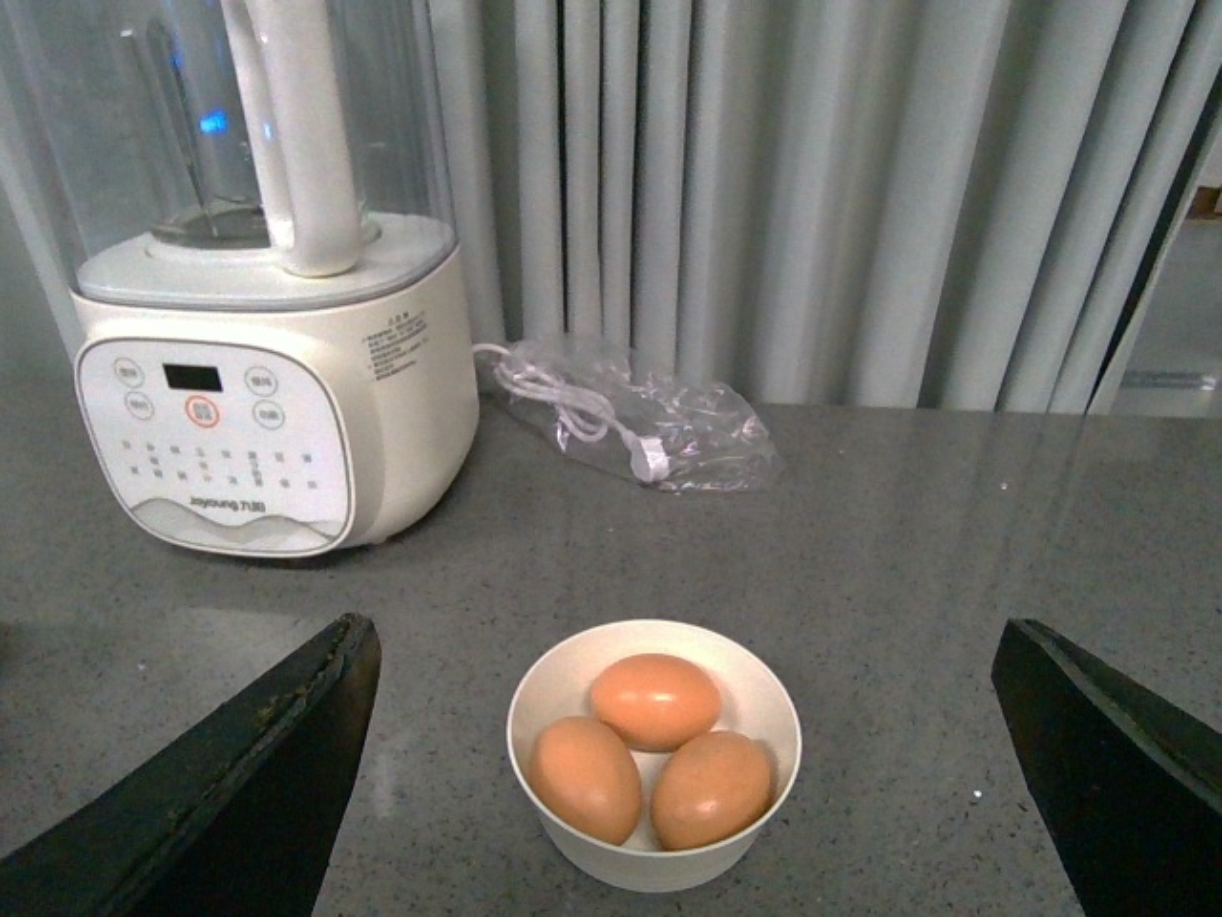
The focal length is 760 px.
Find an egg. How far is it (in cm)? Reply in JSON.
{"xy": [715, 784], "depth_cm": 28.4}
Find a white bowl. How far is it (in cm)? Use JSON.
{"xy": [757, 707], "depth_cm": 33.2}
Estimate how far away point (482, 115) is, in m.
0.561
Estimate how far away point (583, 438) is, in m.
0.591
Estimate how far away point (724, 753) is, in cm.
29.7
